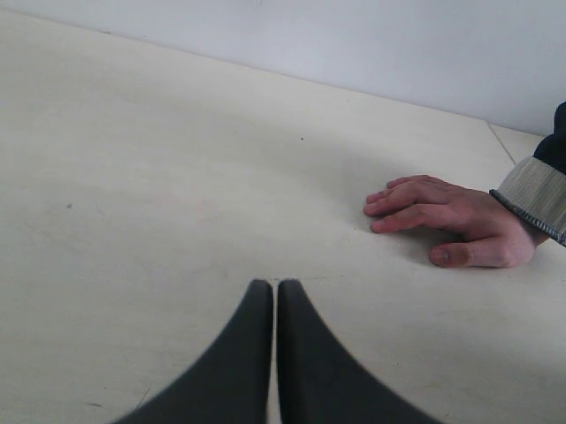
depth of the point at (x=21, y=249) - 31.1 cm
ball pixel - Not found
